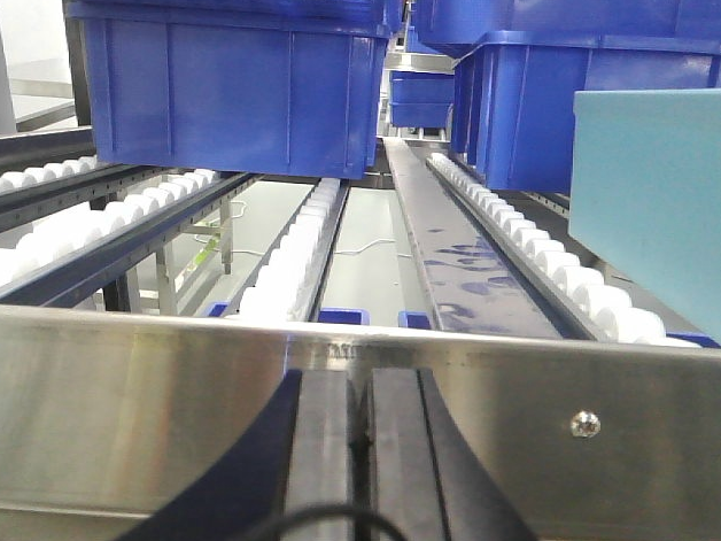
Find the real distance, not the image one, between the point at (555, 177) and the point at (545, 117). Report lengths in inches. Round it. 3 in
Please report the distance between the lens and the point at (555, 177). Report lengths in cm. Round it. 64 cm
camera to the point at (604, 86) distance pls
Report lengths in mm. 605 mm
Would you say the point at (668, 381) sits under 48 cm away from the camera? yes
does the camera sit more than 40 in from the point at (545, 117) no
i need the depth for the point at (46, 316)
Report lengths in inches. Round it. 7 in
